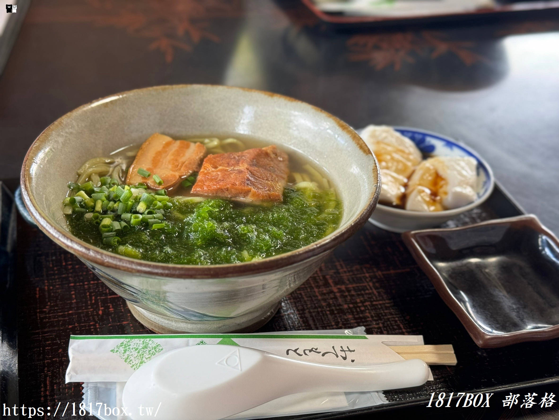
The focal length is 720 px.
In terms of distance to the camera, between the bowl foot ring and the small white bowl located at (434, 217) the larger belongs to the small white bowl.
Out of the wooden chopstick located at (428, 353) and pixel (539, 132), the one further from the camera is pixel (539, 132).
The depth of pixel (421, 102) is 71.9 cm.
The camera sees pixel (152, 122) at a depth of 48.7 cm.
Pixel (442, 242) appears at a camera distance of 48.1 cm.
